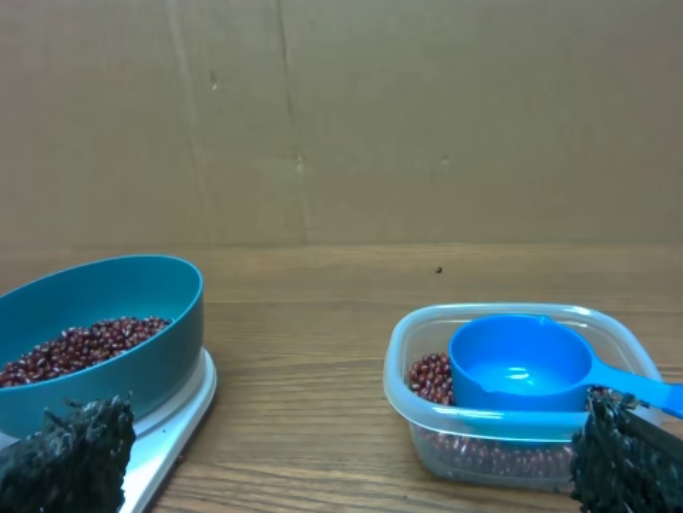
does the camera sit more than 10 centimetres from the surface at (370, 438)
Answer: Yes.
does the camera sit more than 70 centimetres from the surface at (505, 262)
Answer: No.
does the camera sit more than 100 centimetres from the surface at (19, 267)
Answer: No.
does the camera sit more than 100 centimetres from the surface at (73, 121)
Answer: No.
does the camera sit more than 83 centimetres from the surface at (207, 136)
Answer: No.
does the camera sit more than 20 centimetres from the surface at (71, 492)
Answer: No.
